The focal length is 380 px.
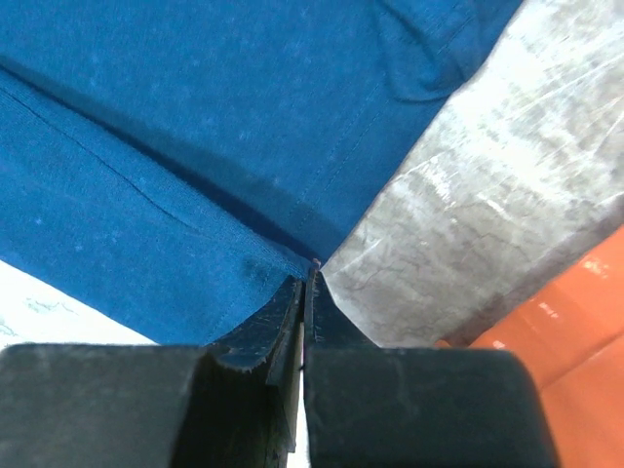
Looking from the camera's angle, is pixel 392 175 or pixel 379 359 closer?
pixel 379 359

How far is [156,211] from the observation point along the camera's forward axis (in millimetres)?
151

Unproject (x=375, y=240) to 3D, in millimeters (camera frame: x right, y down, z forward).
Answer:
(24, 4, 166)

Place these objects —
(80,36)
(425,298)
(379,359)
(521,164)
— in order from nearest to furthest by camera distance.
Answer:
(379,359), (80,36), (521,164), (425,298)

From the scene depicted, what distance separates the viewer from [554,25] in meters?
0.137

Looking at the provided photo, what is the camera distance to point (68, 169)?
0.146m

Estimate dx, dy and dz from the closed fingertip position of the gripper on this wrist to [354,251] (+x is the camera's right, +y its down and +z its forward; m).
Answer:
(0.020, -0.010, 0.018)

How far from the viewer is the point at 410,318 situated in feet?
0.594

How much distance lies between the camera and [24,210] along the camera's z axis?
0.155 meters

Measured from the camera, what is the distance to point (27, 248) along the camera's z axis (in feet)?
0.527

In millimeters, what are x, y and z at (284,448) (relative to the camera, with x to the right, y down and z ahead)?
(-7, 45, 79)

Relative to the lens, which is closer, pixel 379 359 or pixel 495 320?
pixel 379 359

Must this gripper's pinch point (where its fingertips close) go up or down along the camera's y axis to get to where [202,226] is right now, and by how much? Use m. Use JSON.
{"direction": "up", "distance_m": 0.021}

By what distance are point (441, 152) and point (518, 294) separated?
80 millimetres

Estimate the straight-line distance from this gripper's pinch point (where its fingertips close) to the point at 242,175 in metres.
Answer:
0.048

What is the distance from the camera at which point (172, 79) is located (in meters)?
0.138

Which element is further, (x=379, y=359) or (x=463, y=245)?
(x=463, y=245)

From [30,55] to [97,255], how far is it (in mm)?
78

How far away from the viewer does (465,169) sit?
15.5cm

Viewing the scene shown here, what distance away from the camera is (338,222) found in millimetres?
159

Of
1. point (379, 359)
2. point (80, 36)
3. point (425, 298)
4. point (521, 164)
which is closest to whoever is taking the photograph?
point (379, 359)

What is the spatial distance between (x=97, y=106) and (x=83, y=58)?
0.016 meters

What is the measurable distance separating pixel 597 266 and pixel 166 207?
0.528ft

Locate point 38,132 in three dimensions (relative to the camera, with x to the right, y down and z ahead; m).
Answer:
(-0.105, -0.037, 0.141)

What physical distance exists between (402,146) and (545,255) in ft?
0.279

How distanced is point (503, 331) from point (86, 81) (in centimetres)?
18.1

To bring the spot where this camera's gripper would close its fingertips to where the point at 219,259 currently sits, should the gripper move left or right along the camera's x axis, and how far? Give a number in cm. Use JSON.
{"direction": "left", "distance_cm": 3.7}
